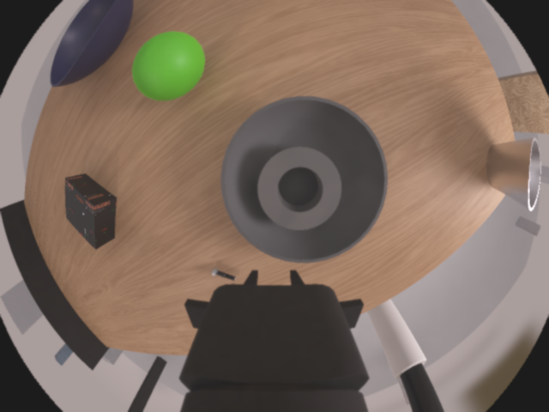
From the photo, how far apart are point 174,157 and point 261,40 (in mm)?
134

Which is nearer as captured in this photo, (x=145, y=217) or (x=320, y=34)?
(x=320, y=34)

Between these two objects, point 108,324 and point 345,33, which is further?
point 108,324

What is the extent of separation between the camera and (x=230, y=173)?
0.128 meters

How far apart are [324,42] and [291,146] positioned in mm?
108

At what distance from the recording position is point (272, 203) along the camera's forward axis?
12.9 centimetres

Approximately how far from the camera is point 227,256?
0.560 feet

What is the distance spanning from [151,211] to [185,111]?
107 mm

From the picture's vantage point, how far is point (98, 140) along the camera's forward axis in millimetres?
145

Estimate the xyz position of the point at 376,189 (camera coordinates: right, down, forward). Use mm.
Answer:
(78, -13, 126)

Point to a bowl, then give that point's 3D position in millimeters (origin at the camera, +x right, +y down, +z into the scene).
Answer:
(300, 184), at (21, -18, 145)

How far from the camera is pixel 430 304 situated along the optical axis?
115.3cm

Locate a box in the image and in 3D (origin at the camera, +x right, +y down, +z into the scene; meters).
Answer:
[90, 209], at (-0.199, 0.004, 0.127)

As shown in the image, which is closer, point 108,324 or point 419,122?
point 419,122

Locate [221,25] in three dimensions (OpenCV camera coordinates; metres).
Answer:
(-0.051, -0.176, 0.111)

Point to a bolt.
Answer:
(223,274)

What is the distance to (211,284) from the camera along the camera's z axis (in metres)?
0.182

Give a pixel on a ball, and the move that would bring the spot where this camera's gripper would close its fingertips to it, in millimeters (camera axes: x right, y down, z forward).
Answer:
(168, 66), offset (-69, -139, -43)

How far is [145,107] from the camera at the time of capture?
136 mm

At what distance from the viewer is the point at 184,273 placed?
7.12 inches

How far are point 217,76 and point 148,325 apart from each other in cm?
38.3
